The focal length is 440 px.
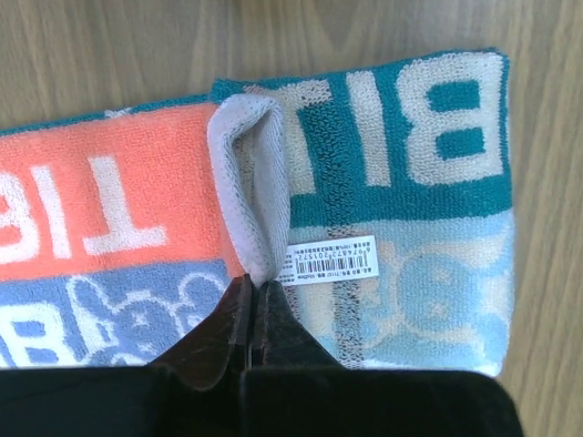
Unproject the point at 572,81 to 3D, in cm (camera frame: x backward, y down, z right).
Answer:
(-16.5, -5.0, 10.4)

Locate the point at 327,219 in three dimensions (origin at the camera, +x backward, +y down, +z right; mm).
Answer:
(-158, 0, 13)

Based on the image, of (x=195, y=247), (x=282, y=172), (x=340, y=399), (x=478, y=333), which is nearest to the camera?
(x=340, y=399)

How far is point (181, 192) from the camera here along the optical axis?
0.584ft

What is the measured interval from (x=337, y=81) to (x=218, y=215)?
7.1 centimetres

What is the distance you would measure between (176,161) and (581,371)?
20.2 centimetres

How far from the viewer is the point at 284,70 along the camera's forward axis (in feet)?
0.555

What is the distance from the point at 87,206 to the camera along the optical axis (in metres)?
0.181

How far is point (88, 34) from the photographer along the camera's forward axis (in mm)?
169

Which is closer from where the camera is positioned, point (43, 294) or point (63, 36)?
point (63, 36)

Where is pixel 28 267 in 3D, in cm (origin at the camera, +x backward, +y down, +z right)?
(-19.1, 2.2, -12.0)

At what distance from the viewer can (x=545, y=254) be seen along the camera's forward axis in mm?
183

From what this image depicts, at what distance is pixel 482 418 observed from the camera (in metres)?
0.031

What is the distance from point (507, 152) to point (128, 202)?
0.147m

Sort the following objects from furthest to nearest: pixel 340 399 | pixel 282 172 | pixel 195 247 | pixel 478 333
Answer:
1. pixel 195 247
2. pixel 478 333
3. pixel 282 172
4. pixel 340 399

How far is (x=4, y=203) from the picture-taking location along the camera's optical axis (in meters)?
0.185

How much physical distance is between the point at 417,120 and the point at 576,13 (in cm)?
7.3

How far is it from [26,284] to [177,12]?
0.449ft

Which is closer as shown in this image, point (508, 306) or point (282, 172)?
point (282, 172)

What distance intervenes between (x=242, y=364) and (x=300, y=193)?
8.5 centimetres

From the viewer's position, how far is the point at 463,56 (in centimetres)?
14.2

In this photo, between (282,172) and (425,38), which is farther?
(425,38)

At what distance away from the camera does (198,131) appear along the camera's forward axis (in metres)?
0.170
